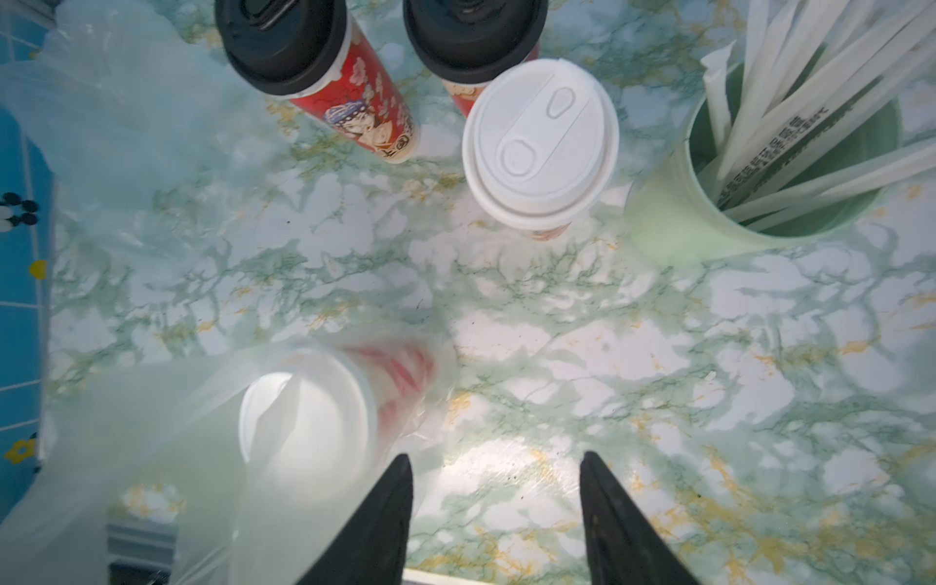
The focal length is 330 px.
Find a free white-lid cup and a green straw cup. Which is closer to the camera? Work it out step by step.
Free white-lid cup: pixel (541, 139), depth: about 17.8 cm
Green straw cup: pixel (680, 230), depth: about 23.5 cm
Depths: 17.8 < 23.5
Answer: free white-lid cup
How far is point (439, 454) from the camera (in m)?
0.357
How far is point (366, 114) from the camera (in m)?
0.277
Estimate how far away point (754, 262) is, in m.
0.319
